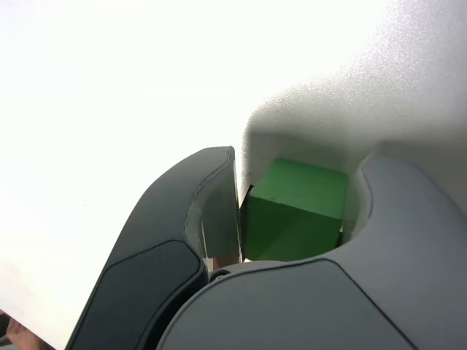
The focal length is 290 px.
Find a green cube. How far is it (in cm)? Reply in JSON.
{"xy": [296, 208], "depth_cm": 11.4}
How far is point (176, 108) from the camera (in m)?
0.168
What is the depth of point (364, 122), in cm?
13.0
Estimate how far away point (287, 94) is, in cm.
13.8
